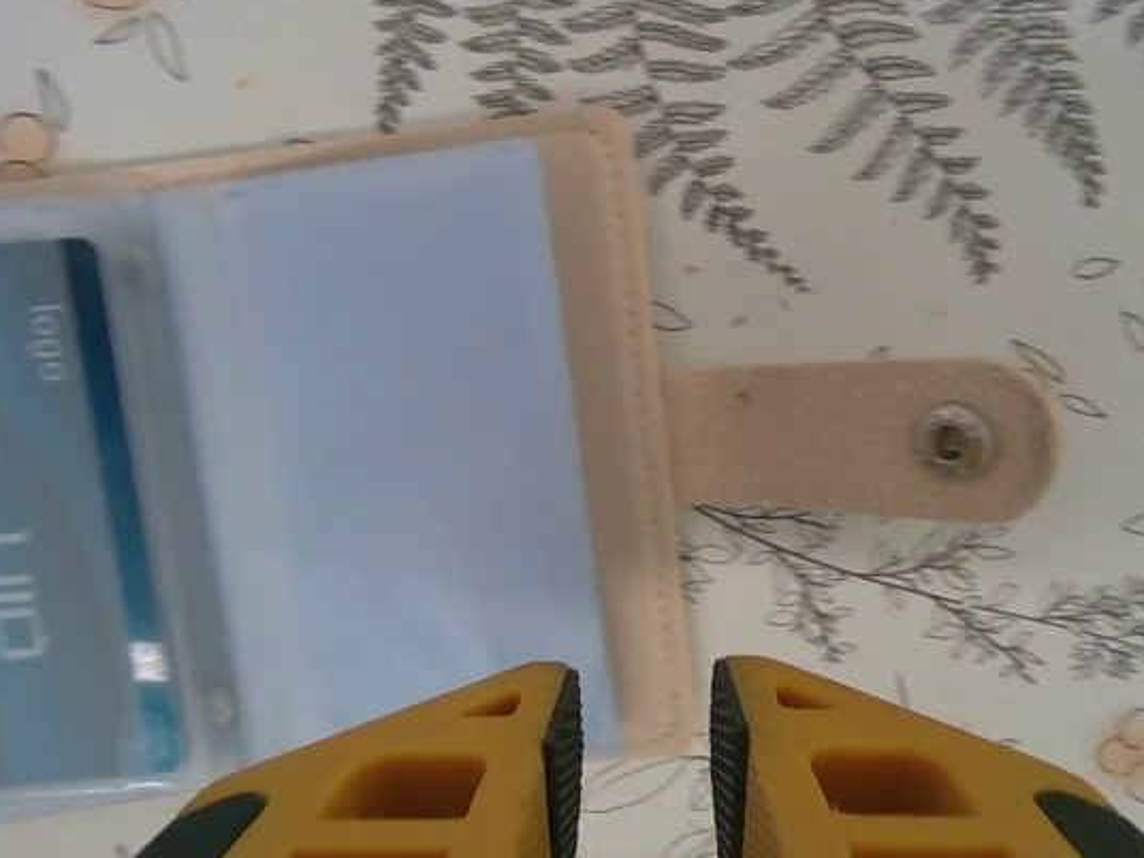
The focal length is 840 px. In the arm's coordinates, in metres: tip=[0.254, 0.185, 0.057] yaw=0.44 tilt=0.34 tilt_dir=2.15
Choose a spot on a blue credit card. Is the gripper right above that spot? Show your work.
Blue credit card: pixel (43, 526)
Spot straight below the gripper: (660, 574)
Gap right in the picture ≈ -0.099 m
Gap up in the picture ≈ 0.009 m
Picture right, in the arm's axes = (cos(yaw), sin(yaw)) = (cos(0.44), sin(0.44)) = (0.905, 0.426)
Picture up, in the arm's axes = (-sin(yaw), cos(yaw)) = (-0.426, 0.905)
Move = gap right × picture right + gap up × picture up = -0.099 × (0.905, 0.426) + 0.009 × (-0.426, 0.905) = (-0.093, -0.034) m
Goal = tip + move = (0.254, 0.185) + (-0.093, -0.034) = (0.161, 0.151) m
Distance to move = √((-0.093)² + (-0.034)²) = 0.099 m
Lined up (within 0.02 m)? 0.099 ≥ 0.02, so no
